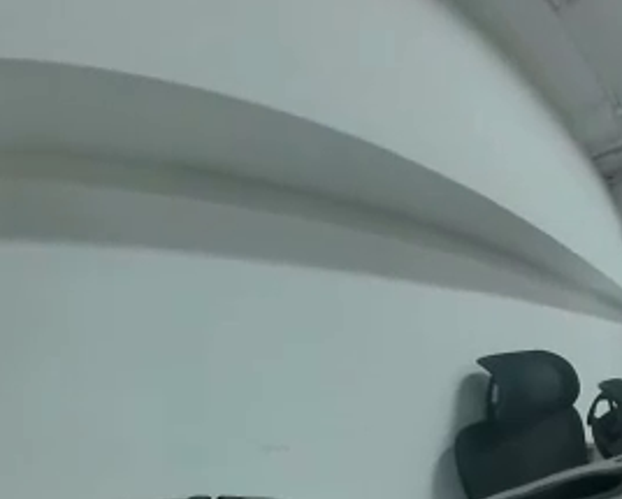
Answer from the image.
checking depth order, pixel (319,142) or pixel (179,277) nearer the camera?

pixel (179,277)

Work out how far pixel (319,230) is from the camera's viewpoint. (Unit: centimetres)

66.8

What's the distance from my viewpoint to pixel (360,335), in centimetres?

63.3

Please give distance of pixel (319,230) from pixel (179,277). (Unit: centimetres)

29.3

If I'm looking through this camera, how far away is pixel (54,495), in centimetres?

24.8

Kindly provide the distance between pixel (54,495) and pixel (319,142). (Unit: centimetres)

59.0

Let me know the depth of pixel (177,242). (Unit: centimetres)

48.1

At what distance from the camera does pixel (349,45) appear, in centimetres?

68.6

